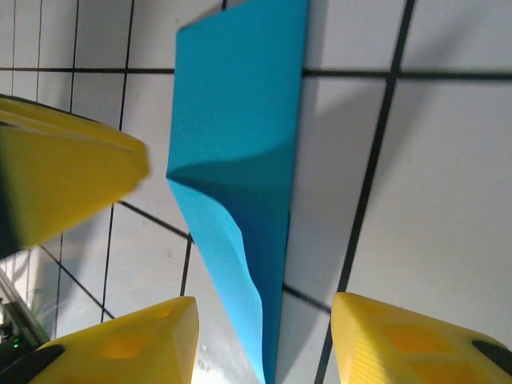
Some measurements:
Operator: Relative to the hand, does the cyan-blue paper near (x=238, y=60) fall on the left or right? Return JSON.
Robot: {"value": "left"}
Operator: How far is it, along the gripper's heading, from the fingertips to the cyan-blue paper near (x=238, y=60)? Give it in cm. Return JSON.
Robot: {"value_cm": 11}
